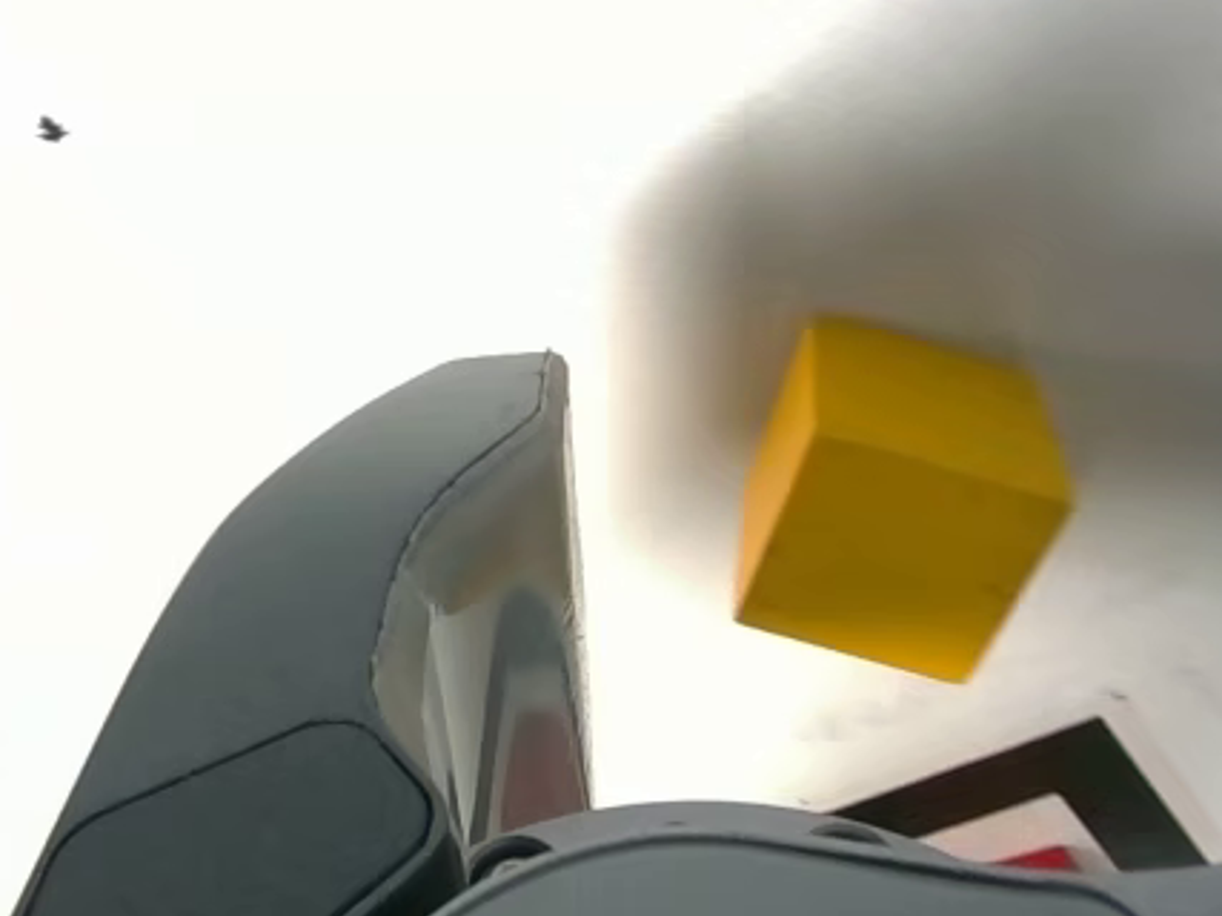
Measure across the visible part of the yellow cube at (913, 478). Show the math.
Real size ~ 5.5 cm
Edge pixels: (861, 657), (951, 350)
Apparent size = sqrt((951 - 861)**2 + (657 - 350)**2) = 320 px
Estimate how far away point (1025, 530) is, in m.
0.166
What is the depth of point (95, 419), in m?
0.239
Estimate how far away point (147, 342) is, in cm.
22.5
